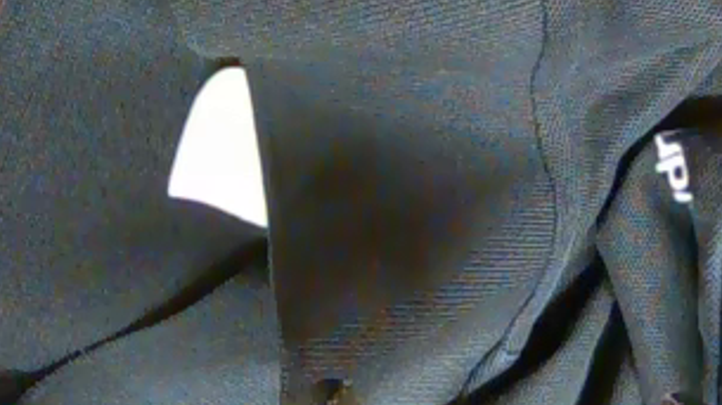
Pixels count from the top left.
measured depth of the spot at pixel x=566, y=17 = 14.2 centimetres.
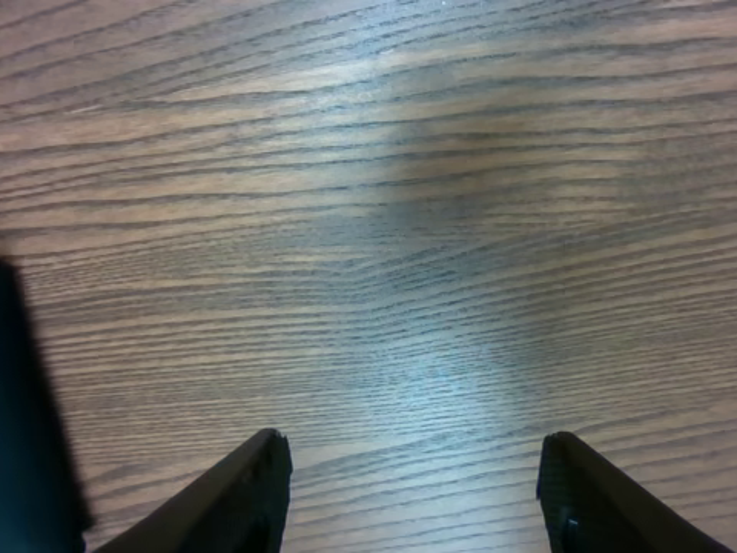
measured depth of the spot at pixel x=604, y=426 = 21.7 centimetres.
